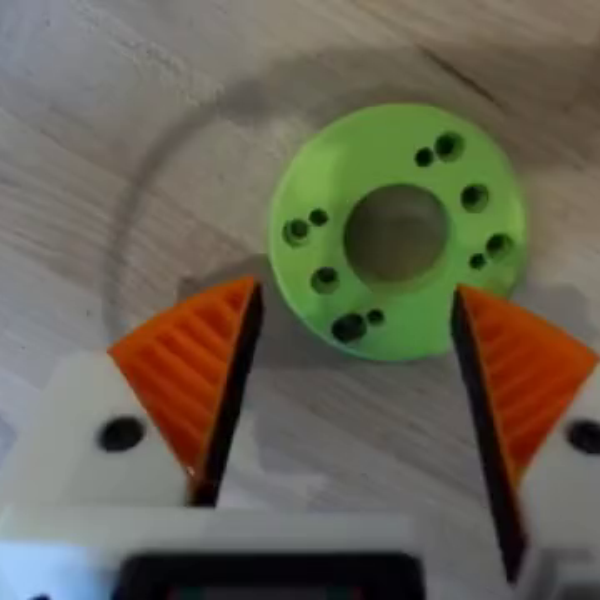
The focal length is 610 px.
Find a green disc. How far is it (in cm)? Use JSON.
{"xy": [397, 147], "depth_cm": 20.3}
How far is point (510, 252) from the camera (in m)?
0.21
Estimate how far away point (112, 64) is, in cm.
21.4
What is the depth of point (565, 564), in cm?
9.1
